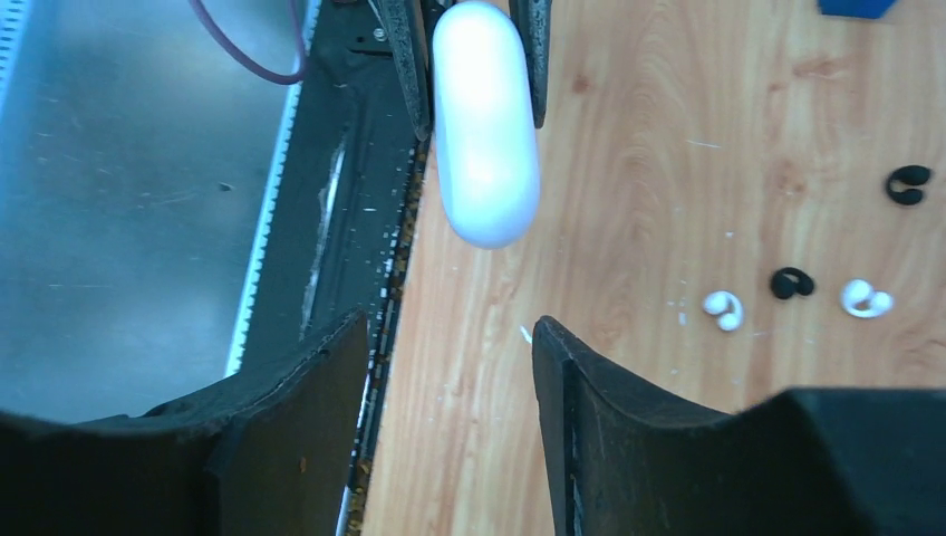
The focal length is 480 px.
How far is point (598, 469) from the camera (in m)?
0.074
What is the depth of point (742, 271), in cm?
34.1
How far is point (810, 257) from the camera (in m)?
0.333
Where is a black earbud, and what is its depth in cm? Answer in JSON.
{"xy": [790, 281], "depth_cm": 32.5}
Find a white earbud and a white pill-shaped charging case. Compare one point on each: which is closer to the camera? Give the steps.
White earbud: at (721, 300), depth ≈ 33.1 cm
White pill-shaped charging case: at (484, 127), depth ≈ 11.3 cm
Depths: 11.3 < 33.1
Answer: white pill-shaped charging case
